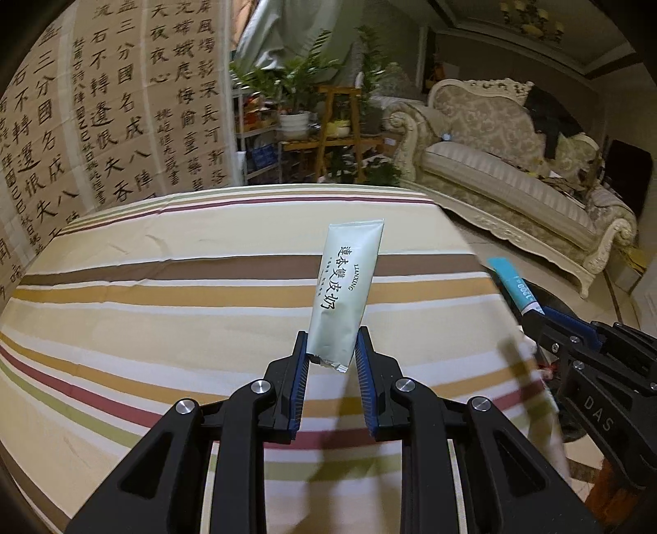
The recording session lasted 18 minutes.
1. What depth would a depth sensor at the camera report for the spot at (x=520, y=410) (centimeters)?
12.5 cm
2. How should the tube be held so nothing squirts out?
Gently, without squeezing its middle
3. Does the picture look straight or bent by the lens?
Bent, with a wide fisheye look
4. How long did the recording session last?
It lasted 18 minutes.
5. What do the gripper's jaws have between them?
A pale tube with dark lettering
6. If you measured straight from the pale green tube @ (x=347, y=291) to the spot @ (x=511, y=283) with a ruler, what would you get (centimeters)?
12.3 cm
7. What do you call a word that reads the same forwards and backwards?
It is called a palindrome.
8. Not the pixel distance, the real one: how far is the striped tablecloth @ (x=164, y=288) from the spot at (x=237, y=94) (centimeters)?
115.3 cm
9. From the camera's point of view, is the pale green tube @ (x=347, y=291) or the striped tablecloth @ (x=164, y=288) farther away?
the striped tablecloth
